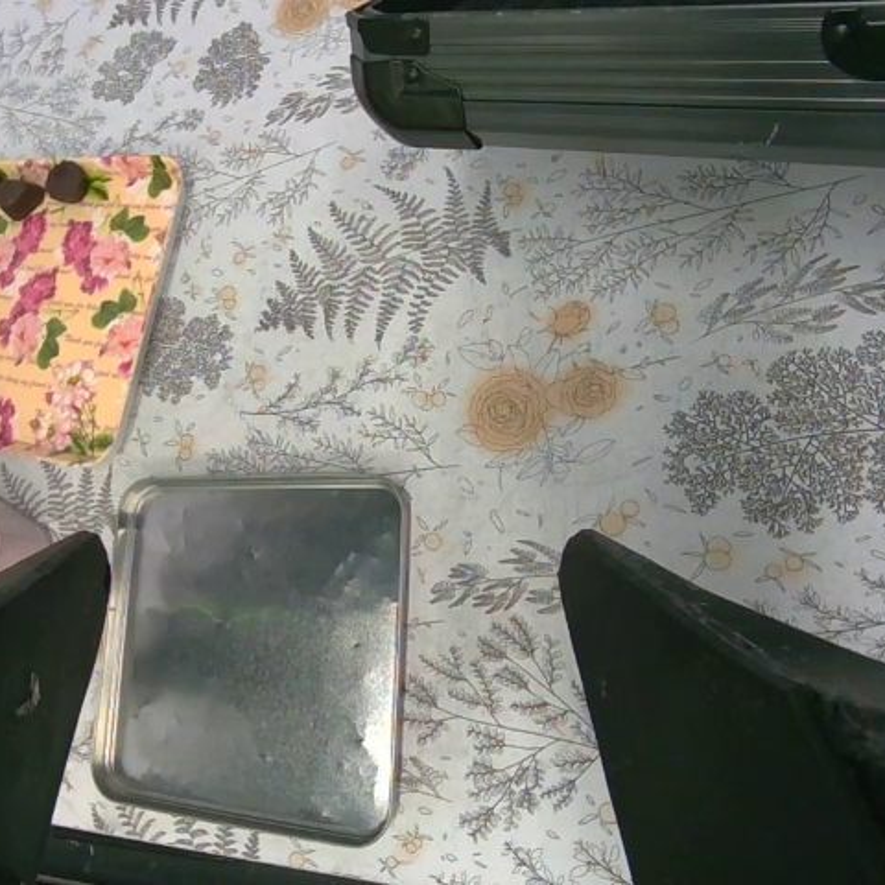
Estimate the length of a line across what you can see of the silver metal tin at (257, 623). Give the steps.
Physical size: about 18.6 cm
Edge pixels: (241, 823), (270, 479)
Size in the image = sqrt((270 - 241)^2 + (823 - 479)^2) = 345 px
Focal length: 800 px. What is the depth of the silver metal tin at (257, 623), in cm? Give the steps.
Distance from the camera = focal length * physical size / size in the image = 800 * 18.6 / 345 = 43.1 cm
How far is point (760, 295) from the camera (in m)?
0.371
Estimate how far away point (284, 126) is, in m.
0.509
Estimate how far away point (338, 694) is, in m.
0.416
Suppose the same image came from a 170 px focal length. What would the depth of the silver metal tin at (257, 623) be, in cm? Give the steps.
Distance from the camera = focal length * physical size / size in the image = 170 * 18.6 / 345 = 9.2 cm
